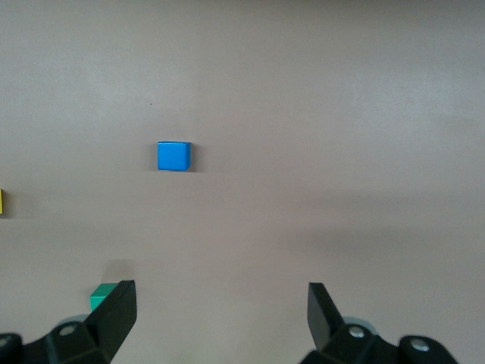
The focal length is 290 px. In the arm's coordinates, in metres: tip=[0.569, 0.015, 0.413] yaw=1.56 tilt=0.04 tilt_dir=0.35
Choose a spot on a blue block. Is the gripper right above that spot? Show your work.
Blue block: pixel (173, 155)
Spot straight below the gripper: (233, 181)
Gap right in the image ~ -0.104 m
Gap up in the image ~ 0.055 m
Image right, in the arm's axes = (cos(yaw), sin(yaw)) = (cos(1.56), sin(1.56)) = (0.011, 1.000)
Image up, in the arm's axes = (-sin(yaw), cos(yaw)) = (-1.000, 0.011)
Move = gap right * image right + gap up * image up = -0.104 * (0.011, 1.000) + 0.055 * (-1.000, 0.011) = (-0.056, -0.103) m
Target = tip + move = (0.569, 0.015) + (-0.056, -0.103) = (0.513, -0.088) m
Distance to move = sqrt((-0.056)**2 + (-0.103)**2) = 0.117 m
Lined up (within 0.02 m)? 0.117 >= 0.02, so no
